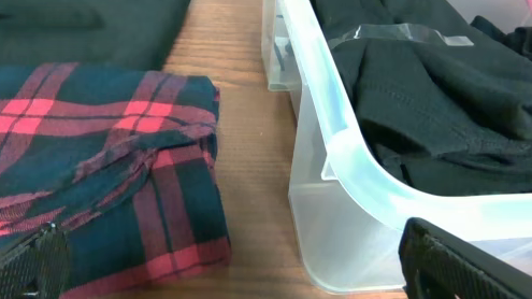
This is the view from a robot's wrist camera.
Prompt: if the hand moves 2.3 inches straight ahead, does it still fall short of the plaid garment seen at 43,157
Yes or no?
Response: yes

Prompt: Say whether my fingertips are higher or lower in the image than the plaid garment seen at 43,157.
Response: lower

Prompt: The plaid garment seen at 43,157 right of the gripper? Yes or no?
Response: no

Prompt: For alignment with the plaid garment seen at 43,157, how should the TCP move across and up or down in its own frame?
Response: left: 4.2 inches; down: 1.6 inches

